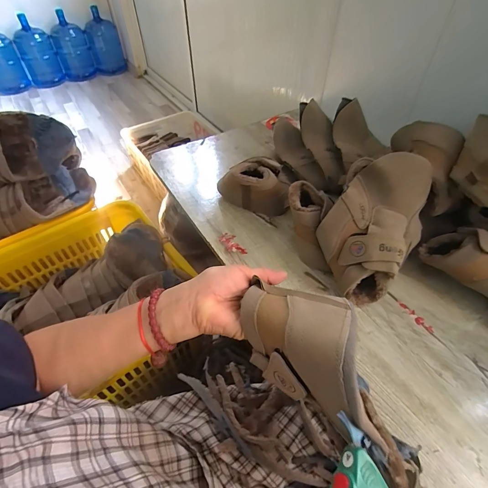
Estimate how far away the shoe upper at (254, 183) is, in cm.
66.6
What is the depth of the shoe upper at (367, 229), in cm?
53.3
